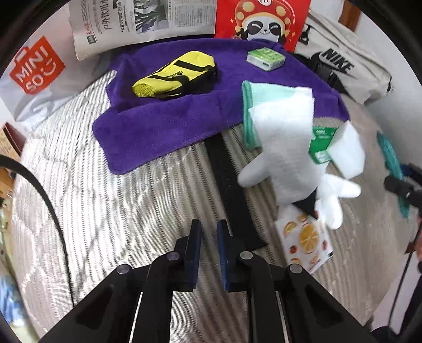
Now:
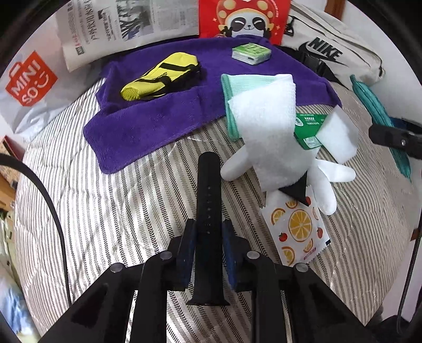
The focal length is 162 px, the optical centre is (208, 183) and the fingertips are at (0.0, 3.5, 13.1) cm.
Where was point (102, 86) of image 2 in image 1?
[113, 79]
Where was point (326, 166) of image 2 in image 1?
[334, 181]
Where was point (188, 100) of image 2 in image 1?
[207, 103]
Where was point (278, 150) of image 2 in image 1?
[295, 165]
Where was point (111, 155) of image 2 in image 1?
[121, 154]
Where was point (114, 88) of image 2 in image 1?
[125, 82]
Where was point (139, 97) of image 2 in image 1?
[153, 94]
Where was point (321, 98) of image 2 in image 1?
[332, 111]
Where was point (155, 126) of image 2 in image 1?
[170, 128]
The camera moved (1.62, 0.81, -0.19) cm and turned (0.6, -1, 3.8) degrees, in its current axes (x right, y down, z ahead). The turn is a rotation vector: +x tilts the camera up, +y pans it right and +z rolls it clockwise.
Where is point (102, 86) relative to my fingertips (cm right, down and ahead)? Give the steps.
In image 1: (113, 79)
Lens distortion: too large to triangulate
Depth by eye ≈ 15.3 cm
Right of the camera ≈ -14.1 cm
Down from the camera ≈ -12.9 cm
From the fingertips = (right, down, depth) - fingertips = (-14.1, -12.9, 15.3) - (0.0, 3.5, 13.1) = (-14.1, -16.4, 2.2) cm
If I closed now, would that point be between the fingertips? no
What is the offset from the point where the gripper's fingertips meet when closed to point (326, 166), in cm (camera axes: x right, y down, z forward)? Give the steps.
In image 1: (334, 181)
Lens distortion: too large to triangulate
Depth by eye ≈ 14.1 cm
Right of the camera ≈ 12.8 cm
Down from the camera ≈ -1.8 cm
From the fingertips = (right, down, depth) - fingertips = (12.8, -1.8, 14.1) - (0.0, 3.5, 13.1) = (12.8, -5.3, 1.0) cm
If I closed now, would that point be between the fingertips? no
